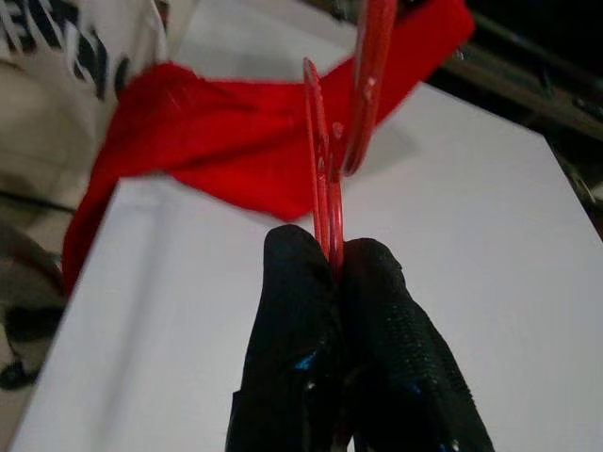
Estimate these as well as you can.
* **the spot at pixel column 99, row 436 z distance from camera:** 0.217 m
* **the spot at pixel column 315, row 297 distance from lens:** 0.065 m
* **less depth (the spot at pixel column 210, row 54 vs the spot at pixel column 240, row 229):** The spot at pixel column 240, row 229
* **the spot at pixel column 112, row 266 z-depth:** 0.272 m
* **the spot at pixel column 280, row 145 distance from viewpoint:** 0.384 m
* **measured depth of the spot at pixel column 397, row 287:** 0.072 m
